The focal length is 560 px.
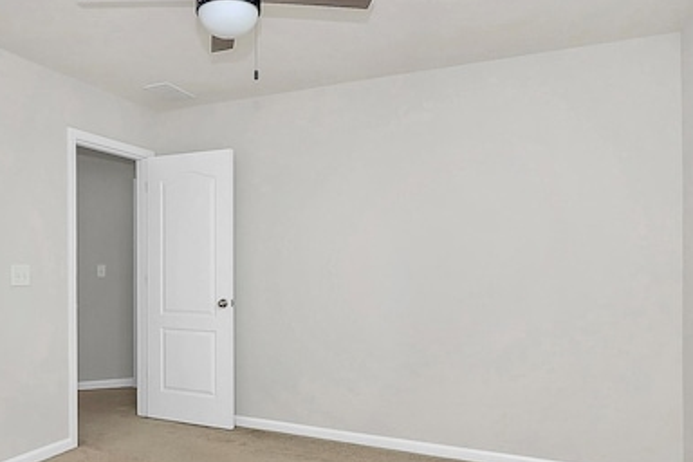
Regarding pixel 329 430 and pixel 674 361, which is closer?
pixel 674 361

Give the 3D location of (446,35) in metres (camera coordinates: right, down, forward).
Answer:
(0.52, -1.06, 3.27)

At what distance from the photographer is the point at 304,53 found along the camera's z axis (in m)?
3.42

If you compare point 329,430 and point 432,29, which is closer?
point 432,29

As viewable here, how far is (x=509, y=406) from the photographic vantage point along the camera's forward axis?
354cm

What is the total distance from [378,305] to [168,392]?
181 centimetres

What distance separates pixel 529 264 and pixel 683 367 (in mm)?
933

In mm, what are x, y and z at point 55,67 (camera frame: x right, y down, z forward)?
(-1875, -1051, 3442)

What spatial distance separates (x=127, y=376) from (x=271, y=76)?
3.54m

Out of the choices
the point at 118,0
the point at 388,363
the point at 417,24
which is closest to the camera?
the point at 118,0

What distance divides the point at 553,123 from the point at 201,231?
2.47 meters

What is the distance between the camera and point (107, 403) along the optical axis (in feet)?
15.4

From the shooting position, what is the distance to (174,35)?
3.06m

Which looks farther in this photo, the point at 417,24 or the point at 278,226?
the point at 278,226

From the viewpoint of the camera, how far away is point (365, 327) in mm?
3866

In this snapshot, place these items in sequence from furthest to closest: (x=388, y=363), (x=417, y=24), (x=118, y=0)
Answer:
1. (x=388, y=363)
2. (x=417, y=24)
3. (x=118, y=0)

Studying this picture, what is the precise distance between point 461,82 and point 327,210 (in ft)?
3.89

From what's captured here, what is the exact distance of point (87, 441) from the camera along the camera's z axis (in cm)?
359

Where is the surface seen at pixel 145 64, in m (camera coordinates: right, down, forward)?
(-1.27, -1.05, 3.45)

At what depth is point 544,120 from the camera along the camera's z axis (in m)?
3.59

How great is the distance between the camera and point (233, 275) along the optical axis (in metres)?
4.17

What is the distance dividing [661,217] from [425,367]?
1568mm

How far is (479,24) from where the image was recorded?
3.16 m
